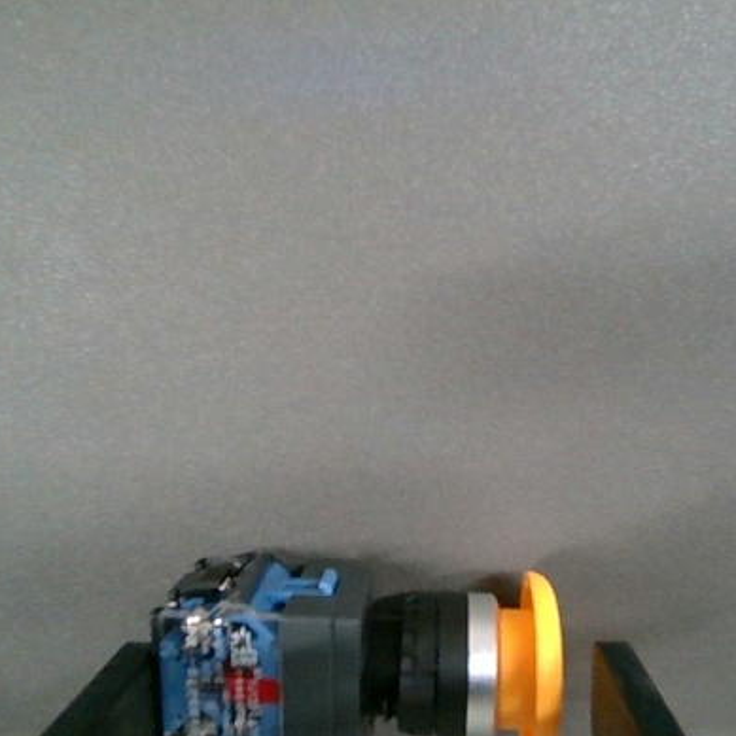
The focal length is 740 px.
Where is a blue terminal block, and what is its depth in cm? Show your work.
Pixel: (258, 632)
Edges: (159, 664), (359, 667)
Apparent size = √((359 - 159)² + (667 - 664)²) = 200 px
Actual size ≈ 3.6 cm
Distance = focal length × actual size / apparent size = 740 × 3.6 / 200 = 13.3 cm
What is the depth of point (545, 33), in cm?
14.9
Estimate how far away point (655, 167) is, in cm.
15.4
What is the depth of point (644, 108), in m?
0.152
